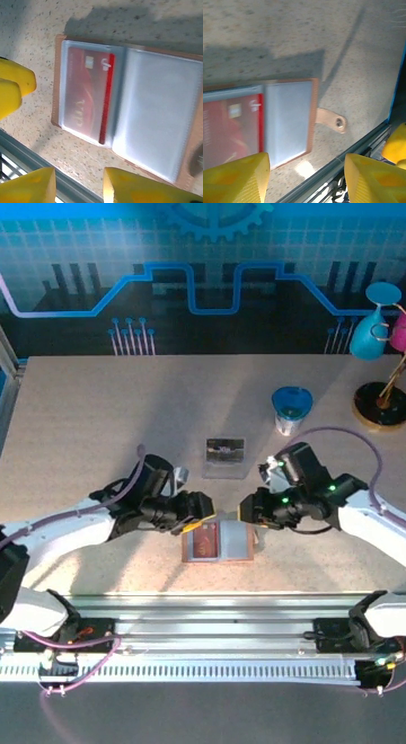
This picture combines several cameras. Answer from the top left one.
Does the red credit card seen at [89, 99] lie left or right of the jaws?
right
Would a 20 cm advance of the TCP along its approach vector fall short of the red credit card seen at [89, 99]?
no
